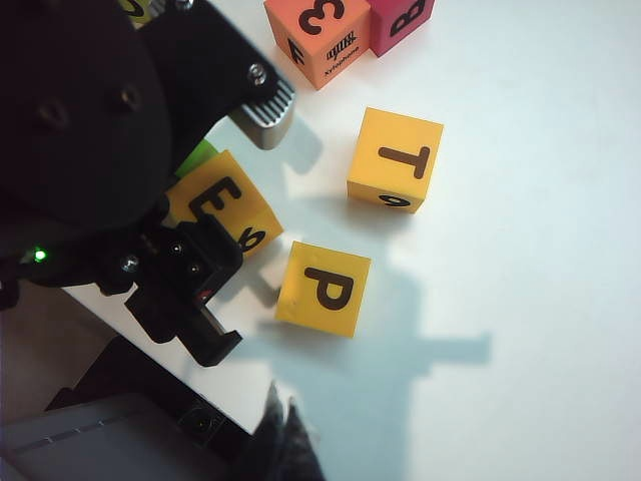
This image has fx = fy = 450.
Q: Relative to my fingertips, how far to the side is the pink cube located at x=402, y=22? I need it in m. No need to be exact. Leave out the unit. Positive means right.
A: +0.06
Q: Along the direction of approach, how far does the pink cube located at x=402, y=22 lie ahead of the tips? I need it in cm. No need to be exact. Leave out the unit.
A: 29
